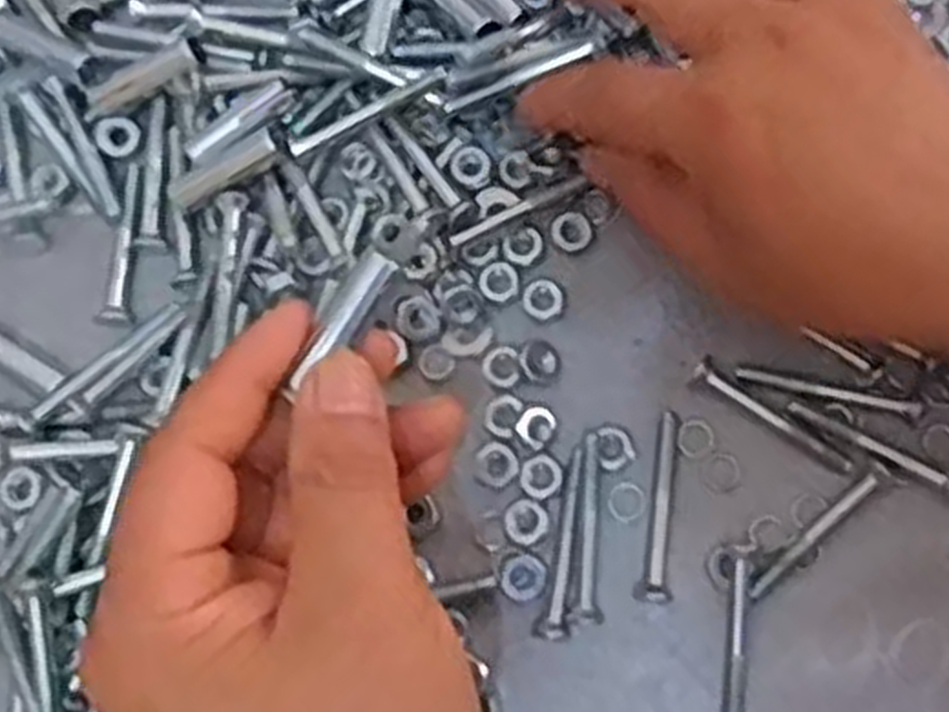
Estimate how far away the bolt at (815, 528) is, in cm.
34.8
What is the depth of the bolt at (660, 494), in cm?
35.3
